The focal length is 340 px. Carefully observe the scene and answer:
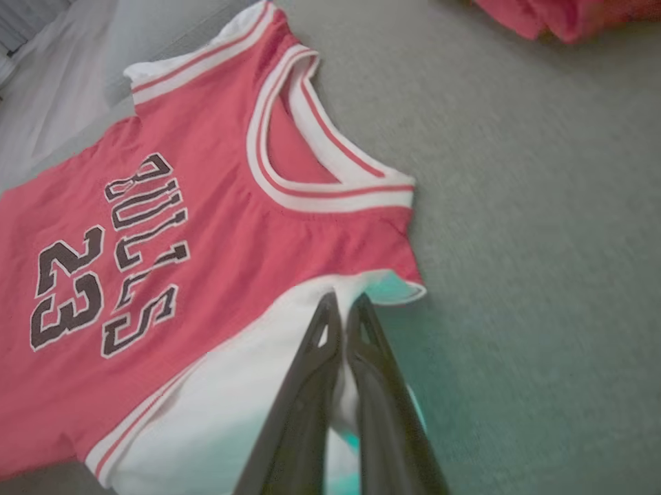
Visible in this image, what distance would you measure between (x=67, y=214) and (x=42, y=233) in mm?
30

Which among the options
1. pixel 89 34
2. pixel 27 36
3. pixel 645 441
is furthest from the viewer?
pixel 27 36

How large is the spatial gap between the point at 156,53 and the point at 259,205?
1.712ft

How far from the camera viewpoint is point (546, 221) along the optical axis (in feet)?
0.521

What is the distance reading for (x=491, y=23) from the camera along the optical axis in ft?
0.723

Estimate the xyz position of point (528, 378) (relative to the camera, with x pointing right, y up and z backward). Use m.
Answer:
(0.086, -0.057, -0.140)

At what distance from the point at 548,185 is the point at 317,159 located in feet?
0.430

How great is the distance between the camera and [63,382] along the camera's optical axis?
226 mm

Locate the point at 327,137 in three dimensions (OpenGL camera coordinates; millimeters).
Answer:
(-2, 70, -223)

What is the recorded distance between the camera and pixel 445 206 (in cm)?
17.8

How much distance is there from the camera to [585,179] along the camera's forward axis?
0.523 feet

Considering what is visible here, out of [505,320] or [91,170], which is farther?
[91,170]

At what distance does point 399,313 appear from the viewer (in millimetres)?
167

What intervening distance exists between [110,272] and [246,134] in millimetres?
143

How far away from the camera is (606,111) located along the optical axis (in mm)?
169

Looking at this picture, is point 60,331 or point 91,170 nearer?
point 60,331

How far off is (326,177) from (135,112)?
24.9 centimetres

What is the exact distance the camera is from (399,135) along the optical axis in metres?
0.207

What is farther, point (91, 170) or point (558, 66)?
point (91, 170)

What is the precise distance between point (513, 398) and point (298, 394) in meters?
0.118

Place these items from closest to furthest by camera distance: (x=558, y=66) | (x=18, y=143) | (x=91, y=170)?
(x=558, y=66) → (x=91, y=170) → (x=18, y=143)

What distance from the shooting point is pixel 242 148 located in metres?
0.247

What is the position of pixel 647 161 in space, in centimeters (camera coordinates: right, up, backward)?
(14.8, 4.1, -15.3)
